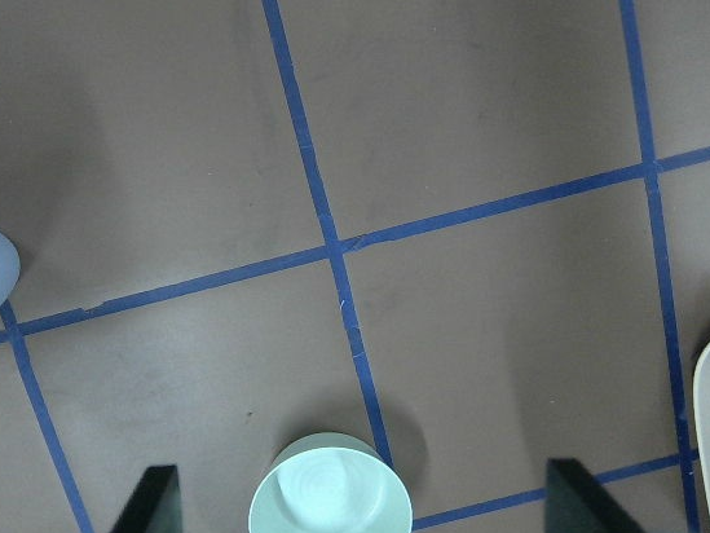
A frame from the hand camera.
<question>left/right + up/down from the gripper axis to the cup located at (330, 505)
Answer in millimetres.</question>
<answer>The gripper should go 2 millimetres to the left and 170 millimetres down.</answer>
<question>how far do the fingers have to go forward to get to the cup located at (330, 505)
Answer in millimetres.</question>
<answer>That'd be 303 millimetres.</answer>
